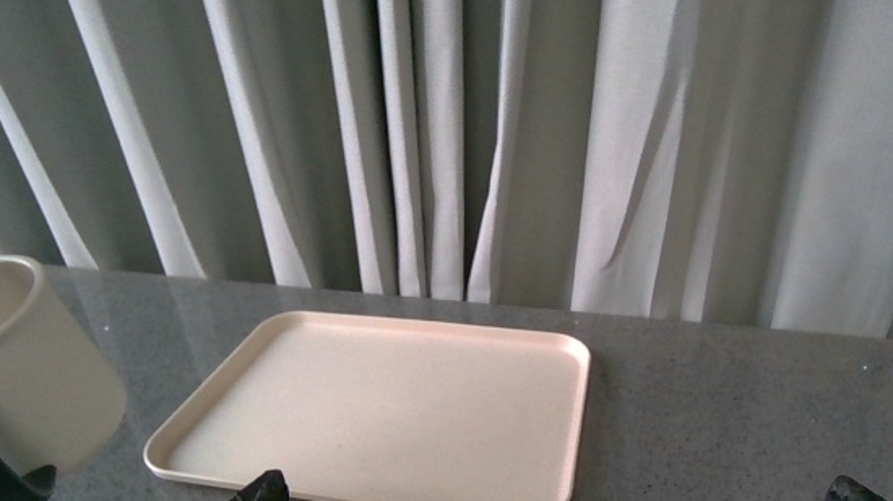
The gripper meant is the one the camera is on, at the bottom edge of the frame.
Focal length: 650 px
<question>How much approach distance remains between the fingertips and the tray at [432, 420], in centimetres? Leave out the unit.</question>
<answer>33</answer>
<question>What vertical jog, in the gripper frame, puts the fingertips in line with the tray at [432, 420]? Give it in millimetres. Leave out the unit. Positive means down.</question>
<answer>229</answer>
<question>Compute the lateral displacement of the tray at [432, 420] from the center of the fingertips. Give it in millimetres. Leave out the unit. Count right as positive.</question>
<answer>-64</answer>
